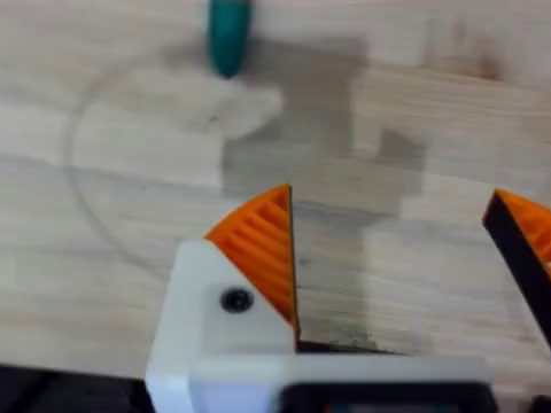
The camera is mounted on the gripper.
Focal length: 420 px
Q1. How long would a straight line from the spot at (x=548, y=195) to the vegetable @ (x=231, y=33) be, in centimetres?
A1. about 33.6 centimetres

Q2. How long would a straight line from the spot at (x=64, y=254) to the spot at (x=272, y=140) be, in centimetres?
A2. about 22.2 centimetres

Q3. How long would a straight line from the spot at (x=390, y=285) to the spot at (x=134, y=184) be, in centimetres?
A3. about 26.5 centimetres

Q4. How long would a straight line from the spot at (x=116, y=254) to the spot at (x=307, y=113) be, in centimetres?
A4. about 22.3 centimetres

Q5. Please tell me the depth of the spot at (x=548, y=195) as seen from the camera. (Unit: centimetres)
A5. about 40.3 centimetres

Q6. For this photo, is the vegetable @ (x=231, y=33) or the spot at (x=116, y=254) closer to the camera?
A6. the vegetable @ (x=231, y=33)

